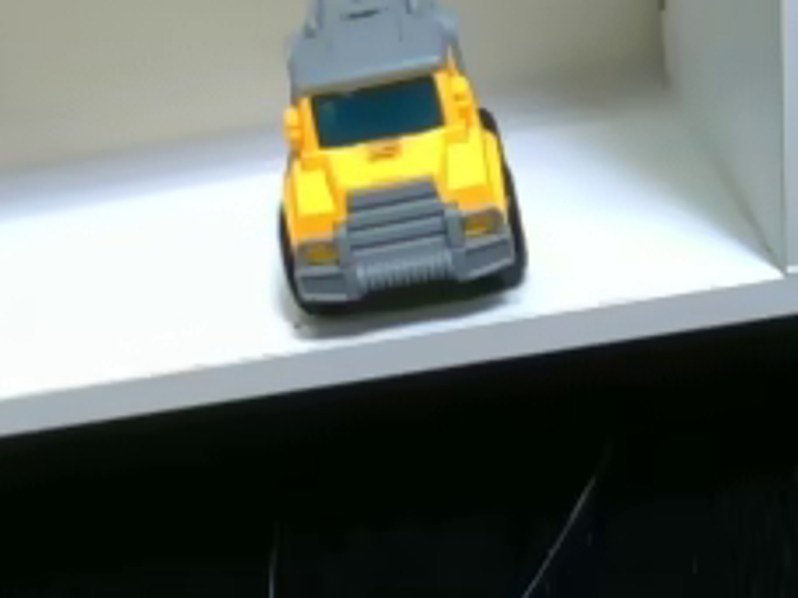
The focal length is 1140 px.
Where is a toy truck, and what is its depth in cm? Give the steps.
Pixel: (397, 222)
Edge pixels: (293, 156), (494, 127)
Span in pixels = sqrt((494 - 293)^2 + (156 - 127)^2) = 203 px
Physical span ≈ 5.3 cm
Depth = focal length * physical span / span in pixels = 1140 * 5.3 / 203 = 29.8 cm
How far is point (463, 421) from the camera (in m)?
0.445
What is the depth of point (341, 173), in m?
0.287
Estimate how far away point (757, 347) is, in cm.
45.9
